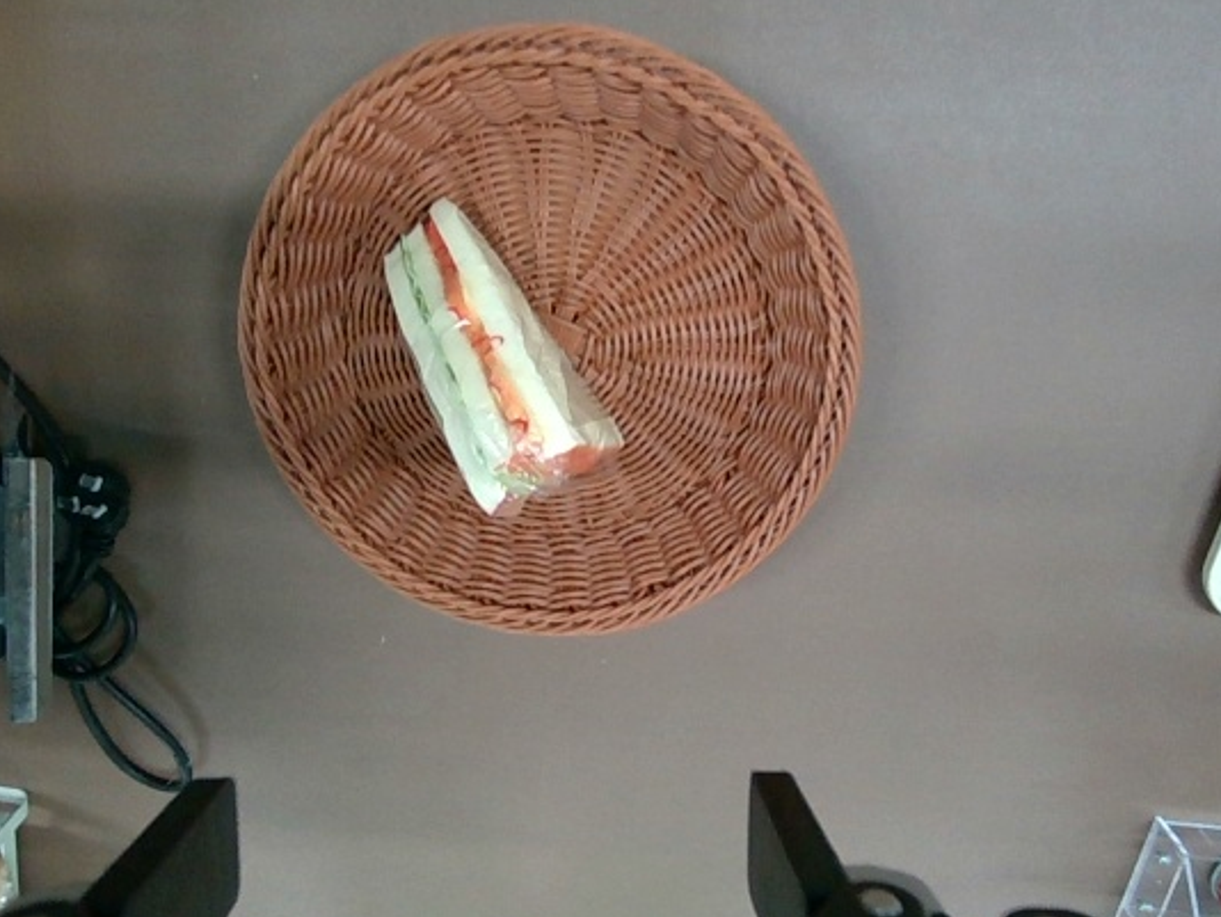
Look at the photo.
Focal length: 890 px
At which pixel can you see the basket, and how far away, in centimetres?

(762, 254), 43.8 centimeters

